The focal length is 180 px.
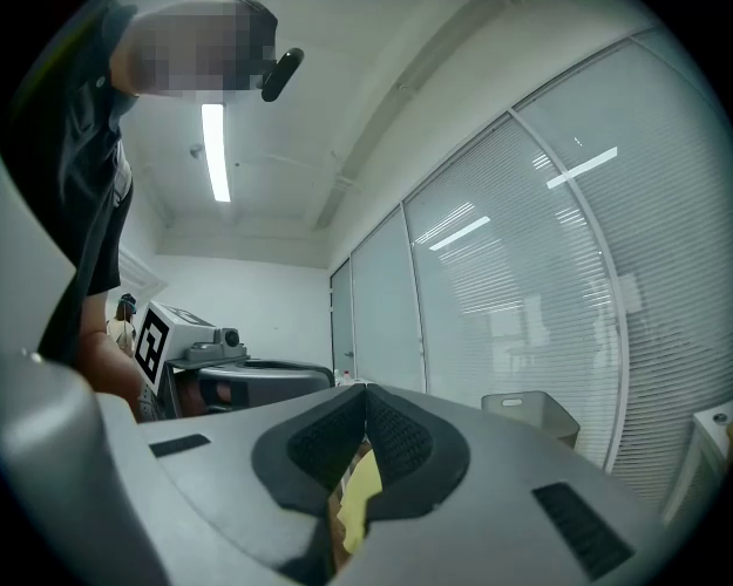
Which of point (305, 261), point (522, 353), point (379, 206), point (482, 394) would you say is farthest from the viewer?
point (305, 261)

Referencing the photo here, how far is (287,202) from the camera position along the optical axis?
267.3cm

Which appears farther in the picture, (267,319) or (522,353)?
(267,319)

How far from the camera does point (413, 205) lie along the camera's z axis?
1384mm

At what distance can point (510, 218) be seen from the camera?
0.72 m

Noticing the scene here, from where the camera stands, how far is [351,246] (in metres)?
2.39

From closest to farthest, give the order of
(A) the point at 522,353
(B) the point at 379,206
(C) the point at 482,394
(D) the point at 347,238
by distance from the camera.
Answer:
(A) the point at 522,353 < (C) the point at 482,394 < (B) the point at 379,206 < (D) the point at 347,238

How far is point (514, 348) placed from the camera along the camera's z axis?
2.245ft

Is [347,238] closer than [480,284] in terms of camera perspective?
No

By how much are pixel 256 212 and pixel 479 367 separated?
3.69m

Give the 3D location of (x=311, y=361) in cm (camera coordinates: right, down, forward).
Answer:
(-89.3, 111.0, 269.2)

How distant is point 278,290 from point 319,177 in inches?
72.94

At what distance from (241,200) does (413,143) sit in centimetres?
269.8

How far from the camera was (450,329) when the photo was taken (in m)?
1.02

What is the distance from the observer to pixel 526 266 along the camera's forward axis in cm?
66.3

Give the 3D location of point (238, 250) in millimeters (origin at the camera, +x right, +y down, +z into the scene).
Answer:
(-2142, -729, 2568)

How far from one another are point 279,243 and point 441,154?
2818mm

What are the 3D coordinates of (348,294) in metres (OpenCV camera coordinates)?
(-0.238, 0.024, 2.393)

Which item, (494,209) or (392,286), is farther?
(392,286)

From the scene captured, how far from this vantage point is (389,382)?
4.781ft

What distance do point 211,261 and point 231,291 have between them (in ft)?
2.03

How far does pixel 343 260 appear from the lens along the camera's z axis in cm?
262.2

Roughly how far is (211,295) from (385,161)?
3.05m
